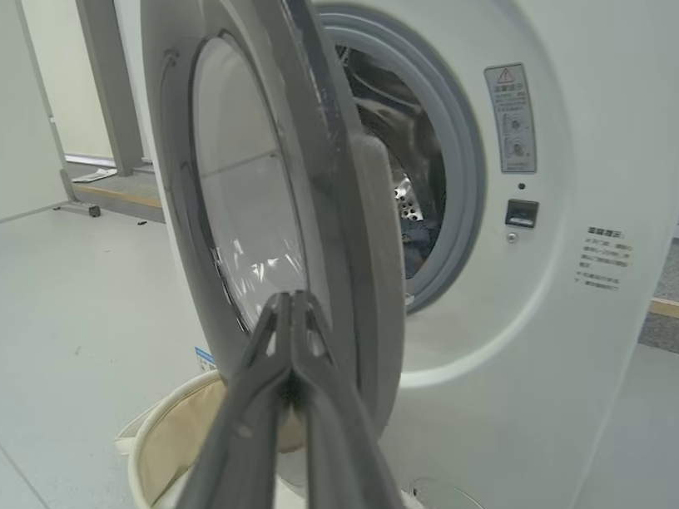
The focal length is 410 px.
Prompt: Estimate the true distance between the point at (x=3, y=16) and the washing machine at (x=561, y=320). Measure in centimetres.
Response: 239 centimetres

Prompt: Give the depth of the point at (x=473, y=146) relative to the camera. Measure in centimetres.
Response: 36 centimetres

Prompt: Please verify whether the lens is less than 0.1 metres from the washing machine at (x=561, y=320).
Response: no

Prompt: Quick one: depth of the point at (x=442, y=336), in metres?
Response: 0.45 metres

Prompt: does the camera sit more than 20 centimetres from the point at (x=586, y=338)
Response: yes

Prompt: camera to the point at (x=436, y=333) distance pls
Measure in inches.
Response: 18 inches

